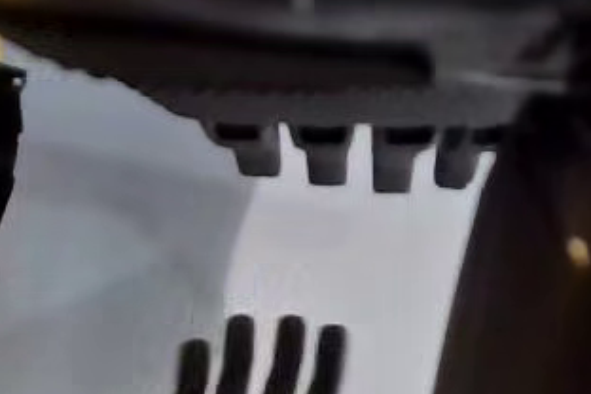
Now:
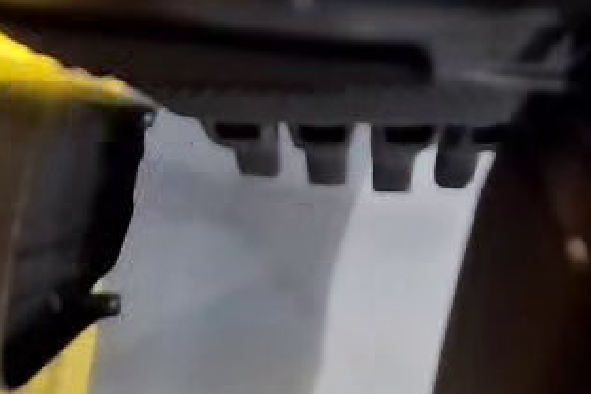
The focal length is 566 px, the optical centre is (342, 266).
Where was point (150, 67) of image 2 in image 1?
on the gripper
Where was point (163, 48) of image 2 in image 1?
on the gripper
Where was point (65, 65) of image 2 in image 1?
on the gripper
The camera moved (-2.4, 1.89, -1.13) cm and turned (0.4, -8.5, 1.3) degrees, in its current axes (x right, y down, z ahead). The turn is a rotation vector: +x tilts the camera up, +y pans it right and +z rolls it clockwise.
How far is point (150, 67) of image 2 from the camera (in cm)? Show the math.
Same point in image 1: it moves with the camera, so can't triangulate
Depth ≈ 6.1 cm
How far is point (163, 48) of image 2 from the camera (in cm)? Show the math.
Same point in image 1: it moves with the camera, so can't triangulate
Depth ≈ 5.7 cm
